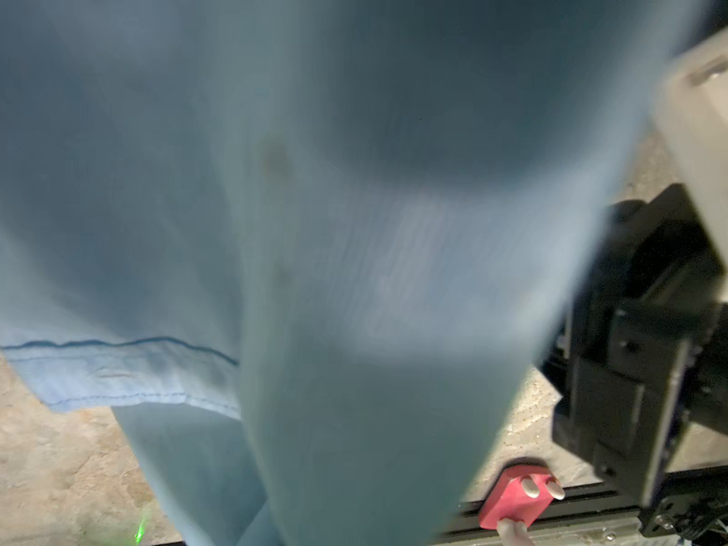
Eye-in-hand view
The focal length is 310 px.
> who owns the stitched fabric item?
can't tell from a photo
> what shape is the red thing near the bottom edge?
It's a flat, roughly four-sided block with rounded corners and a few pale knobs.
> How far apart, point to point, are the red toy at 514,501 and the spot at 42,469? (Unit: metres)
0.389
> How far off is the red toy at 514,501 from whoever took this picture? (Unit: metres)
0.274
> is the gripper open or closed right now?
can't tell from this view
